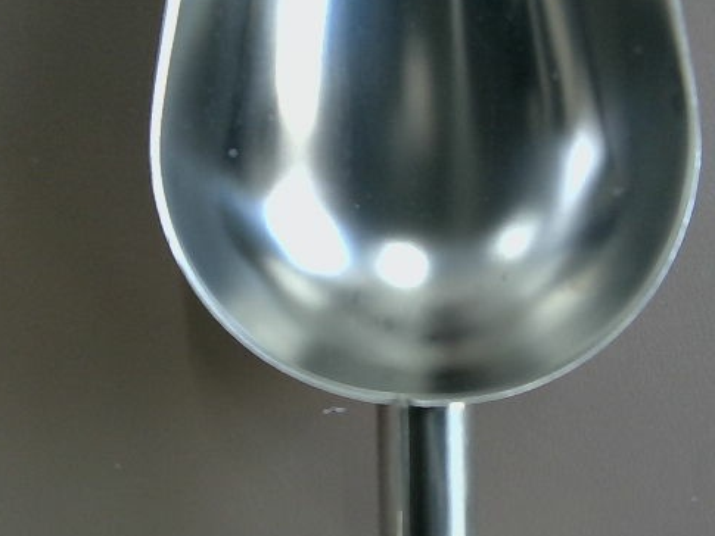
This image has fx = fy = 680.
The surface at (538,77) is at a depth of 13.6 cm.
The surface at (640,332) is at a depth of 16.8 cm.
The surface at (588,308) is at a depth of 12.4 cm.
